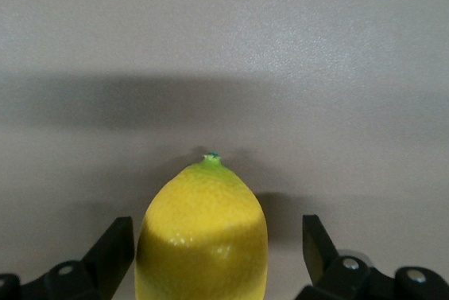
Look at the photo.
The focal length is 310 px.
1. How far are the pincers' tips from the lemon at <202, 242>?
4.2 cm
